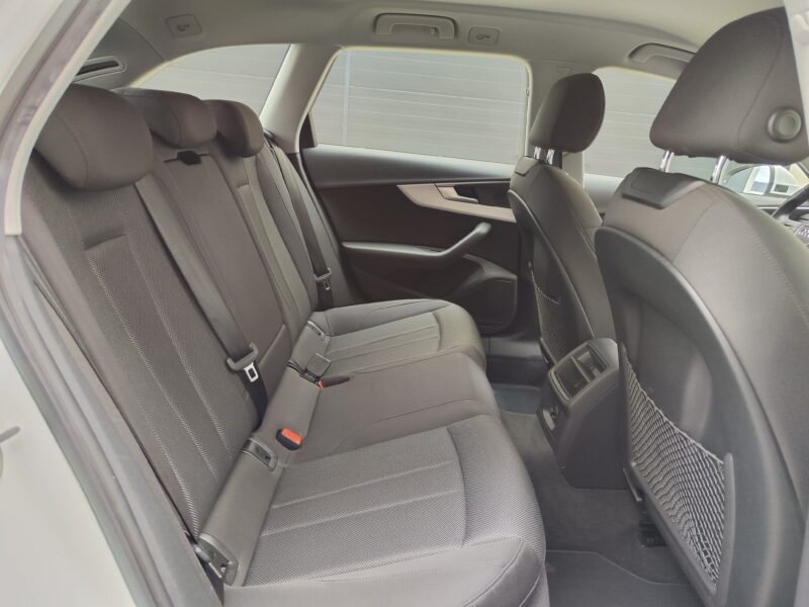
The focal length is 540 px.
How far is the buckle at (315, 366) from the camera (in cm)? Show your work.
Edges: (324, 355), (309, 380)
Physical span ≈ 8.1 cm
Span in pixels = √((324 − 309)² + (380 − 355)²) = 29 px
Distance = focal length × physical span ÷ span in pixels = 540 × 8.1 ÷ 29 = 150.8 cm
